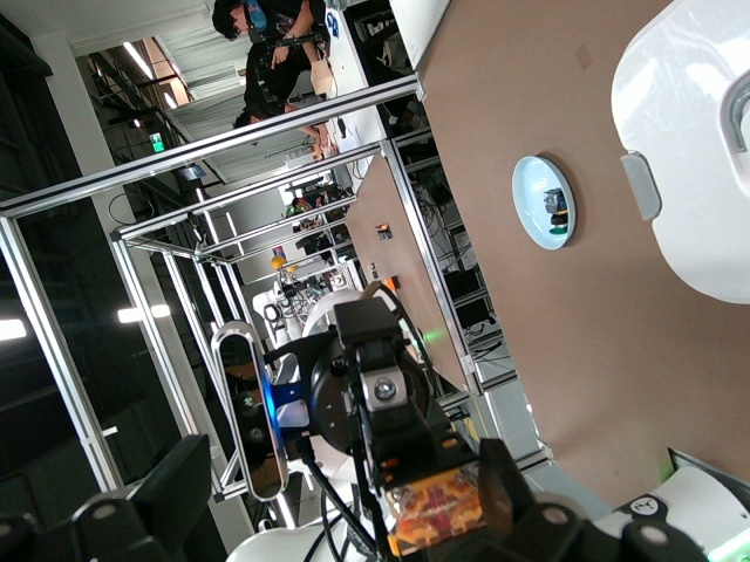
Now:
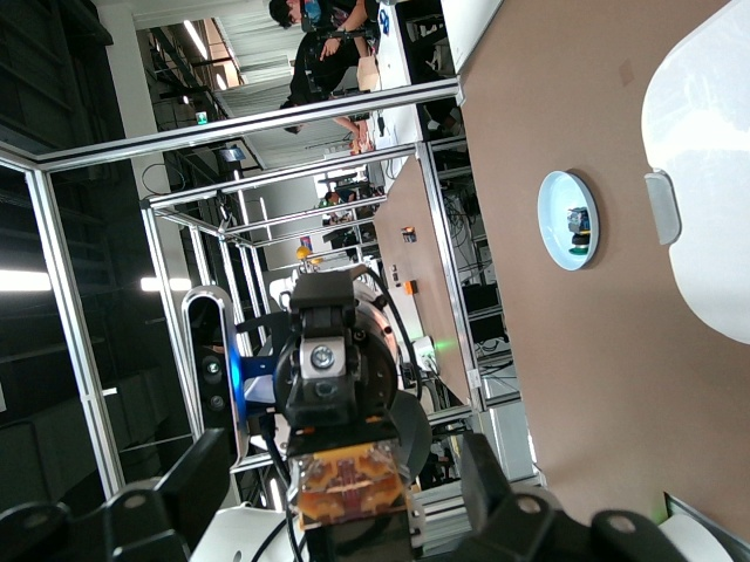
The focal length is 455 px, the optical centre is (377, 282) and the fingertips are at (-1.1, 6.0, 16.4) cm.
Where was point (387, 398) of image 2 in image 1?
[422, 409]
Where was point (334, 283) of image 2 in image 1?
[379, 316]
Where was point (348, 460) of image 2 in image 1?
[438, 485]
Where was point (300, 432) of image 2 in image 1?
[384, 464]
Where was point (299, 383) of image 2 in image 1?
[366, 416]
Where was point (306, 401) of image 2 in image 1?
[377, 432]
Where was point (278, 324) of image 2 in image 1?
[301, 351]
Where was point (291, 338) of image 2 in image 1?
[321, 365]
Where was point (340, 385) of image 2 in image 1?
[404, 413]
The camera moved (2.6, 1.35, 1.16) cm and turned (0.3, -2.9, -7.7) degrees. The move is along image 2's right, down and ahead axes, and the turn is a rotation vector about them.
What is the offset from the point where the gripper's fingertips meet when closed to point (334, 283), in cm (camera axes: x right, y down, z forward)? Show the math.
Match in image 1: (379, 316)
Lens distortion: small
With the camera's turn undone = (379, 316) rotated by (-0.3, 2.9, 7.7) degrees = (397, 320)
Parallax in x = 397 - 334 = 63 px
Pixels from centre = 397 - 377 = 20 px
Depth = (focal length * move right - pixels from centre * move ahead) / parallax = (455 * 2.6 - 20 * 1.16) / 63 = (1183 - 23.2) / 63 = 1159.8 / 63 = 18.4 cm
Right of the camera = (x - centre x) * depth / focal length = (334 - 377) * 18.4 / 455 = -1.7 cm
Down from the camera = (y - centre y) * depth / focal length = (283 - 282) * 18.4 / 455 = 0.0 cm
From the fingertips = (right, down, depth) - fingertips = (-1.7, 0.0, 18.4) - (-1.1, 6.0, 16.4) = (-0.6, -6.0, 2.0) cm
Between the fingers? no
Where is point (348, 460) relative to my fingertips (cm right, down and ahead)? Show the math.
Match in image 1: (438, 485)
Lens distortion: small
With the camera's turn undone = (438, 485) rotated by (-0.3, 2.9, 7.7) degrees = (433, 497)
Parallax in x = 433 - 348 = 85 px
Pixels from centre = 433 - 377 = 56 px
Depth = (focal length * move right - pixels from centre * move ahead) / parallax = (455 * 2.6 - 56 * 1.16) / 85 = (1183 - 64.96) / 85 = 1118.04 / 85 = 13.2 cm
Right of the camera = (x - centre x) * depth / focal length = (348 - 377) * 13.2 / 455 = -0.8 cm
Down from the camera = (y - centre y) * depth / focal length = (460 - 282) * 13.2 / 455 = 5.2 cm
From the fingertips = (right, down, depth) - fingertips = (-0.8, 5.2, 13.2) - (-1.1, 6.0, 16.4) = (0.3, -0.8, -3.2) cm
Between the fingers? maybe
